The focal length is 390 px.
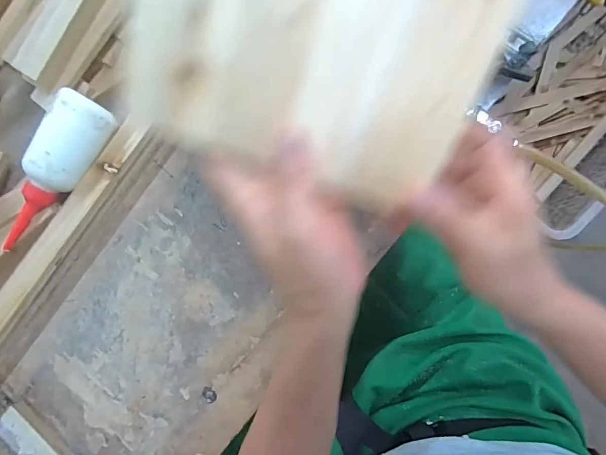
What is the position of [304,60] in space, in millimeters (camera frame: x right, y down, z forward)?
(1, -94, 222)

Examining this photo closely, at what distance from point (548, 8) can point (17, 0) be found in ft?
1.725

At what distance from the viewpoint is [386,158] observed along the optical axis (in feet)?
0.773

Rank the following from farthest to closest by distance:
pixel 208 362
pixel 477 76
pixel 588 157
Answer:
pixel 588 157 > pixel 208 362 > pixel 477 76

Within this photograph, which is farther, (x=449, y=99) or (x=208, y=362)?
(x=208, y=362)

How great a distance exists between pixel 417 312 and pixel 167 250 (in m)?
0.300

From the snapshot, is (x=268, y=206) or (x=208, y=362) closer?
(x=268, y=206)

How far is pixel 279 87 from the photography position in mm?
226

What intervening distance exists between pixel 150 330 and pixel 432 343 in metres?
0.305

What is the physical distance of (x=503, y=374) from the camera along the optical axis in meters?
0.400

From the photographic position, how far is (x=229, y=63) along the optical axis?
226 millimetres

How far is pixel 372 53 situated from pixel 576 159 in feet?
3.251

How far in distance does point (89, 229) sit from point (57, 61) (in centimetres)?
17.4

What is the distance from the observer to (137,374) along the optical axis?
40.5 cm

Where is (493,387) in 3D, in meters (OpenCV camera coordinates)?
(0.201, 0.169, 0.397)

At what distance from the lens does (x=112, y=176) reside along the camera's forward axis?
0.411 m

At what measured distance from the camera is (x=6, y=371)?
427 mm

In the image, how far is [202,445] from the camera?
0.390 metres

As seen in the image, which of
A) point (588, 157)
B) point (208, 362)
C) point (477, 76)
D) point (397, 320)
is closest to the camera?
point (477, 76)

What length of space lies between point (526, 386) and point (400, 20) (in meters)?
0.371

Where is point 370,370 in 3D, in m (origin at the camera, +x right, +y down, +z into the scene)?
(0.074, 0.157, 0.417)

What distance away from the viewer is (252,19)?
0.711 feet
